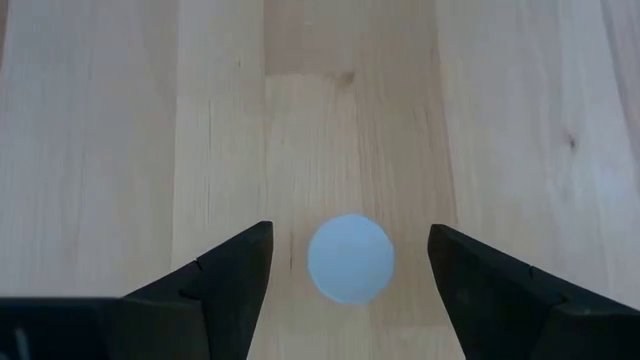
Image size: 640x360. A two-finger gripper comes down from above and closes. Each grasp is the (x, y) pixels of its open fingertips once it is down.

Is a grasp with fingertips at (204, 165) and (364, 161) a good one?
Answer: No

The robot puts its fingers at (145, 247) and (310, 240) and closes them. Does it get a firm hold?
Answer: No

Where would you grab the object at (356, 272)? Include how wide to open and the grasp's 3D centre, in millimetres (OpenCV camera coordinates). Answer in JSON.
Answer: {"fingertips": [[302, 303], [385, 207]], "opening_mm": 49, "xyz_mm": [8, 28, 126]}

